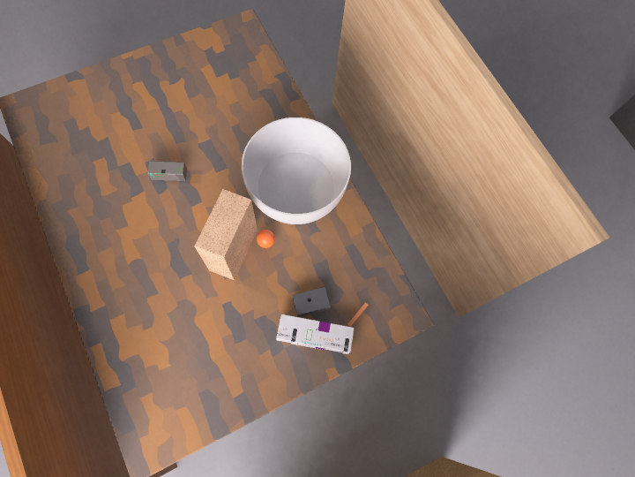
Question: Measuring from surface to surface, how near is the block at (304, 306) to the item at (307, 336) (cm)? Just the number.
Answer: 0.6

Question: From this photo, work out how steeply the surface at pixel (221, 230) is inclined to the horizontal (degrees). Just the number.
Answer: 0

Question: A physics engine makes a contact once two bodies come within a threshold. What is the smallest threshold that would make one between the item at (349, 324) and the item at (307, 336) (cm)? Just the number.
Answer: 0.6

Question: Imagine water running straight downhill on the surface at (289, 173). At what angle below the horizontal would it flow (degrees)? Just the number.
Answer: 0

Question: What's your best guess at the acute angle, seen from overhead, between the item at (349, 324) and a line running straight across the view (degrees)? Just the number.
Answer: 50

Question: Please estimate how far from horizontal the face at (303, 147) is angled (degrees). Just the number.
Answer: 65

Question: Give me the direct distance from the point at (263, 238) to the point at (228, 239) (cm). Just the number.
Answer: 14.9

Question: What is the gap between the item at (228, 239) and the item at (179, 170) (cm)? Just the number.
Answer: 14.6

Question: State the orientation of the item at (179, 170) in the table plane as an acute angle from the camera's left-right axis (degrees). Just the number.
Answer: 1

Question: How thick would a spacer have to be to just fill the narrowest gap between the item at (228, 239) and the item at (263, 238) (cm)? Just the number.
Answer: 0.9

